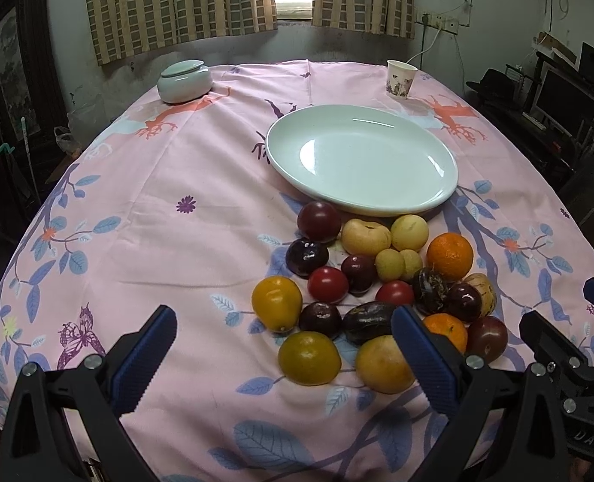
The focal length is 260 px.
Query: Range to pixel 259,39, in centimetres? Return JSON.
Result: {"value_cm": 95.3}
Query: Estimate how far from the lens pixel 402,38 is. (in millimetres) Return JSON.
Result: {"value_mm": 926}
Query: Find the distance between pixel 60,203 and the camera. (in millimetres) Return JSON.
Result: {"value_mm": 282}
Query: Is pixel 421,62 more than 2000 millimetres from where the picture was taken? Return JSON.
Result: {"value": false}
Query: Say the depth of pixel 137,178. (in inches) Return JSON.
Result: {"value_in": 12.7}
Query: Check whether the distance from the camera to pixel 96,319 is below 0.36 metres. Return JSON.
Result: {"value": true}
